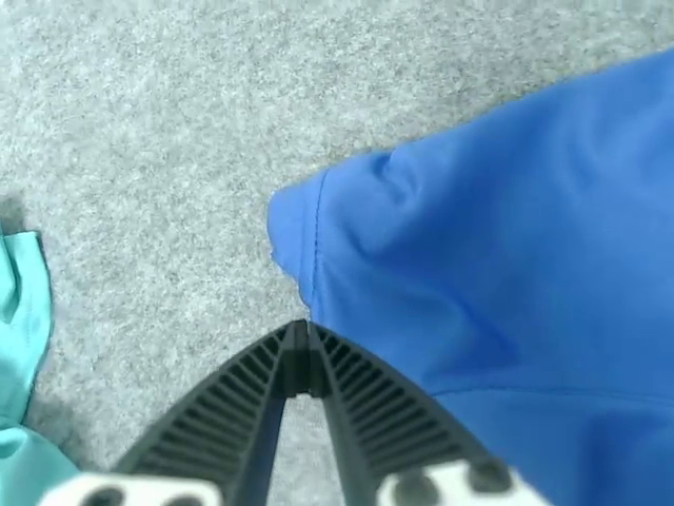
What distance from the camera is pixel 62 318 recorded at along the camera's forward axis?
9.96 inches

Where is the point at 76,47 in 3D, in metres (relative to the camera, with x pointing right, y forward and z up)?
(-0.161, 0.296, 0.128)

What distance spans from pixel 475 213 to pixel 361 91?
0.302ft

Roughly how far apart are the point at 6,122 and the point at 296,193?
21.5 centimetres

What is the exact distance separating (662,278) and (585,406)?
0.178 feet

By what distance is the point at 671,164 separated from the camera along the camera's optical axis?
17.7 cm

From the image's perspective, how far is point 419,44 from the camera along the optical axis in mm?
237

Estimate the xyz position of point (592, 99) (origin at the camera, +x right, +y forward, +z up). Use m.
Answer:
(0.100, 0.186, 0.060)

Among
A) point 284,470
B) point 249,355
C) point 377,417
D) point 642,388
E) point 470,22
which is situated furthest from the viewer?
point 470,22

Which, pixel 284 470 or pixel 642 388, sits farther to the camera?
pixel 284 470

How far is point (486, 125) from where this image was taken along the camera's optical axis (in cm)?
19.1

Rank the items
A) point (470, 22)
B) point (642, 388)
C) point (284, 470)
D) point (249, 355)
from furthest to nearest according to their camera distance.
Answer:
point (470, 22) > point (284, 470) > point (642, 388) > point (249, 355)

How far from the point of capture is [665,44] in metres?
0.206

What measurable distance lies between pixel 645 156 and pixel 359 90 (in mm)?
129

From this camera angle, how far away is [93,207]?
26.5 cm

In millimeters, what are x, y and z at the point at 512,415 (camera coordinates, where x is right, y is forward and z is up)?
(66, 179, -61)

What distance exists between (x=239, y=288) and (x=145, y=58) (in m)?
0.153

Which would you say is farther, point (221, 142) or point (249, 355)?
point (221, 142)

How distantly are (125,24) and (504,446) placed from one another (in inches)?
12.00

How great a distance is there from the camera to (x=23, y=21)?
315 millimetres

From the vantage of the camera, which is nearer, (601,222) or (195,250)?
(601,222)

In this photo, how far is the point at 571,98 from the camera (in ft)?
0.616

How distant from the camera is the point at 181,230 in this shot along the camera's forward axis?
0.248 m
